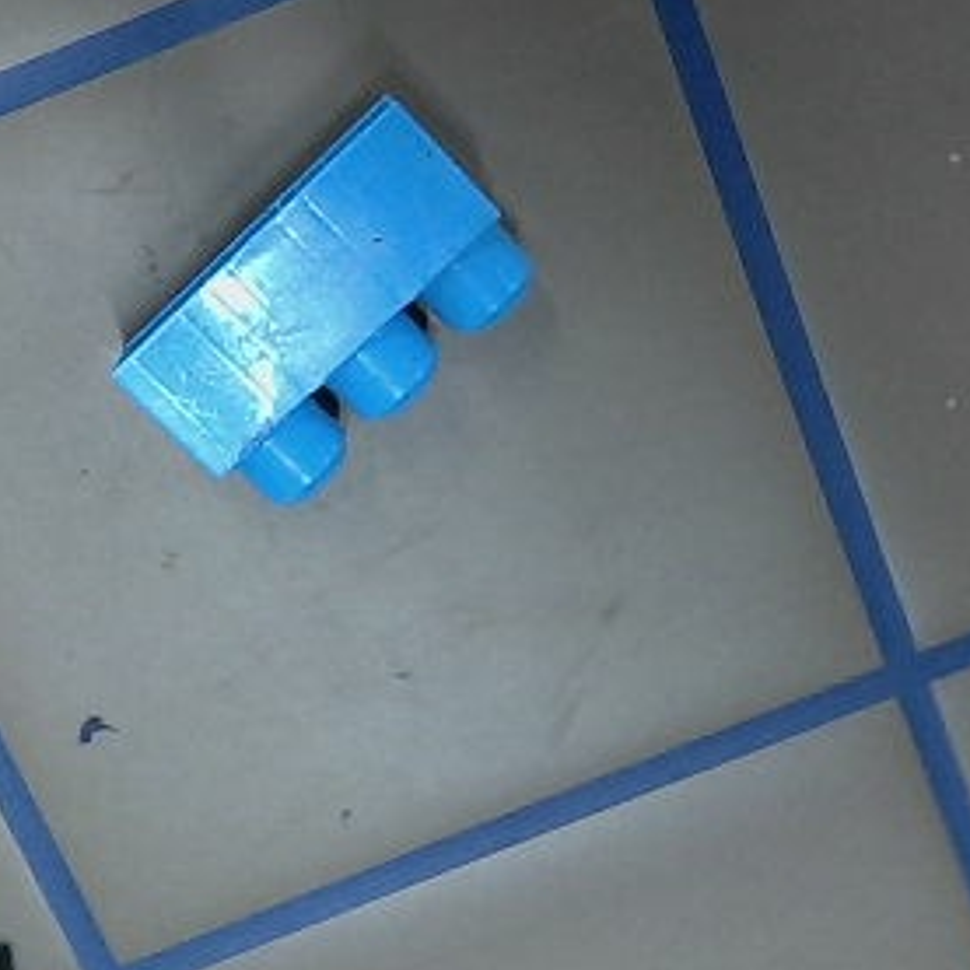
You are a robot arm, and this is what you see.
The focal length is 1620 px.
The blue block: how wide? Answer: 5.9 centimeters.
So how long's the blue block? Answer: 9.3 centimeters.
